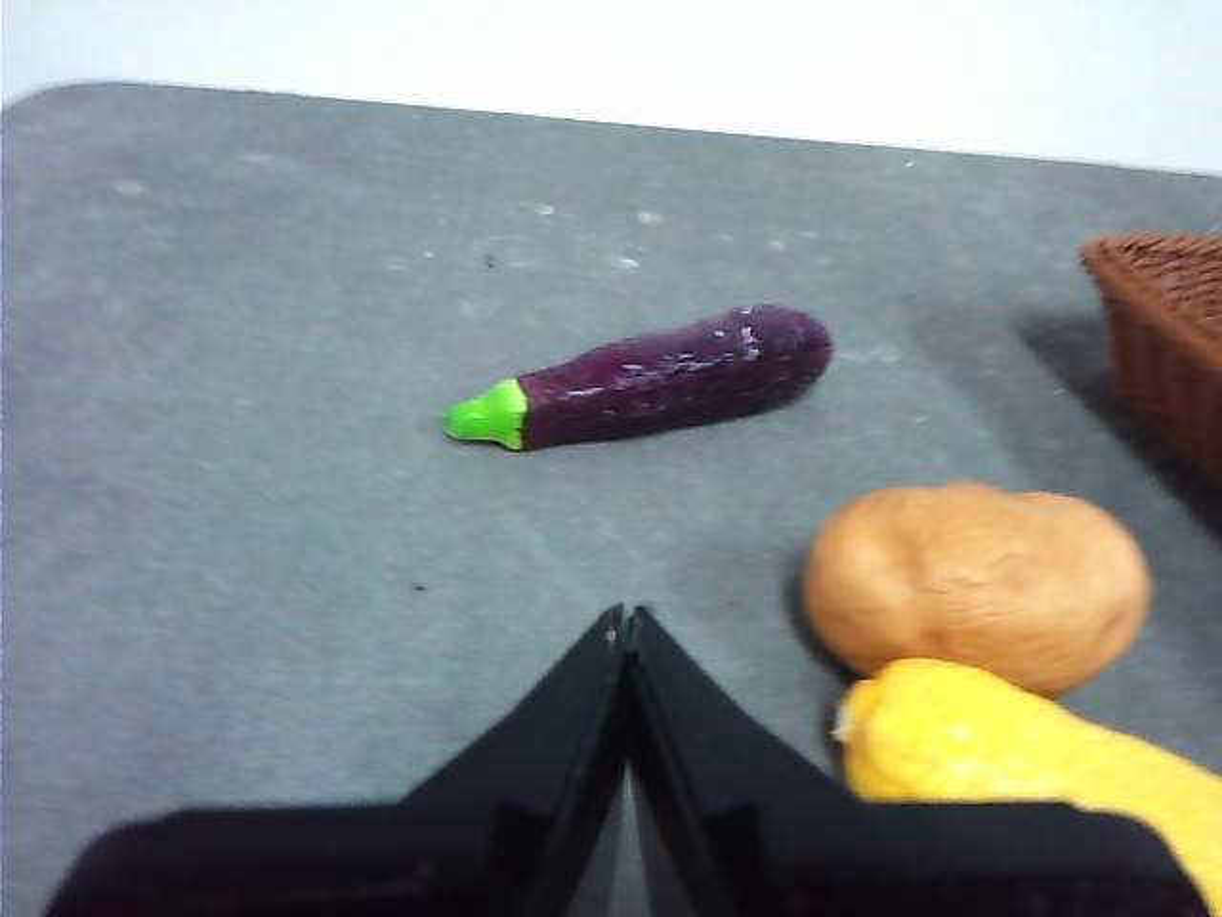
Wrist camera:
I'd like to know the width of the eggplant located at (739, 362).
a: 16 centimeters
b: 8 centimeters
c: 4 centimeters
c: 4 centimeters

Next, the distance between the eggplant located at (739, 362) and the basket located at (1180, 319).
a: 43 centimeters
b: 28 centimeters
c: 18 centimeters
c: 18 centimeters

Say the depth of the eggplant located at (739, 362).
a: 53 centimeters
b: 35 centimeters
b: 35 centimeters

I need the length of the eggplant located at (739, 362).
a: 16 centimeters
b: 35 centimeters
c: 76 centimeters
a: 16 centimeters

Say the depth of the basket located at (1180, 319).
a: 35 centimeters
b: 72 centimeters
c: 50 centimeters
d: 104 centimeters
a: 35 centimeters

